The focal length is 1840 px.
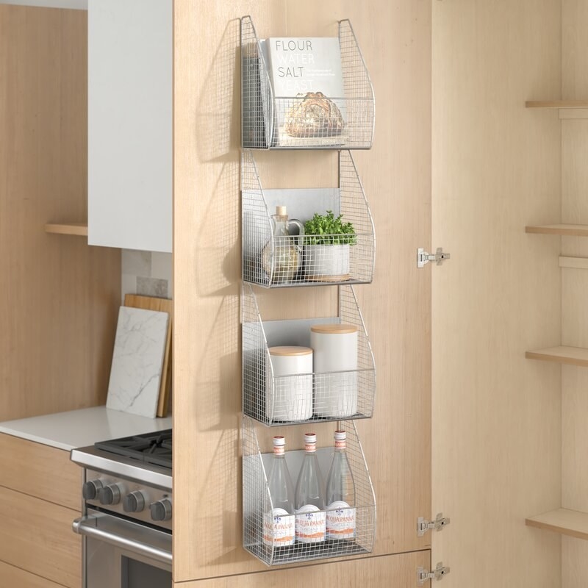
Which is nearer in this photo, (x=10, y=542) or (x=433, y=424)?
(x=433, y=424)

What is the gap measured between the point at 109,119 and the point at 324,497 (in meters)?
1.53

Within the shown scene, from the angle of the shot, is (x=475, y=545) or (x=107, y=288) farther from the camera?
(x=107, y=288)

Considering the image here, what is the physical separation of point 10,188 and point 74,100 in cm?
44

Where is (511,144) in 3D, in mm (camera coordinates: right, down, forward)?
(614, -423, 5214)

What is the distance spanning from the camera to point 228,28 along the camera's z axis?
14.2 feet

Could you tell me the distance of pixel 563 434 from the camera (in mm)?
5646

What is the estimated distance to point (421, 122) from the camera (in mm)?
4787

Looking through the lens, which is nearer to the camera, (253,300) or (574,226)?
(253,300)

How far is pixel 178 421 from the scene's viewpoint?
4.38 metres

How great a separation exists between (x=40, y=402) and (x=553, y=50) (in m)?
2.09

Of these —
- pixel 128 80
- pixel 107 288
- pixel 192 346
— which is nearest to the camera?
pixel 192 346

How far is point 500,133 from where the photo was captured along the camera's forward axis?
5155 mm

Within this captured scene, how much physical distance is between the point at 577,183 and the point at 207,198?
5.13 ft

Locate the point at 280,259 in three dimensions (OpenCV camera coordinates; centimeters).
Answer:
(-3, -8, 424)

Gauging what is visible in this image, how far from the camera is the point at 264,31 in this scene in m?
4.42

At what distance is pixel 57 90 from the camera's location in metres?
6.17

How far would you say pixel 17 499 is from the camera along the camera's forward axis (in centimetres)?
579

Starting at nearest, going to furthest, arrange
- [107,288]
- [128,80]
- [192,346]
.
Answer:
[192,346], [128,80], [107,288]

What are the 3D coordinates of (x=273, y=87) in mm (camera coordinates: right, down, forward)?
(-46, -470, 4204)

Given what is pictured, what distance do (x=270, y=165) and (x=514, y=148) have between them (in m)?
1.03

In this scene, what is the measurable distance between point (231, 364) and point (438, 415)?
73cm

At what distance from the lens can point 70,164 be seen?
6.27m
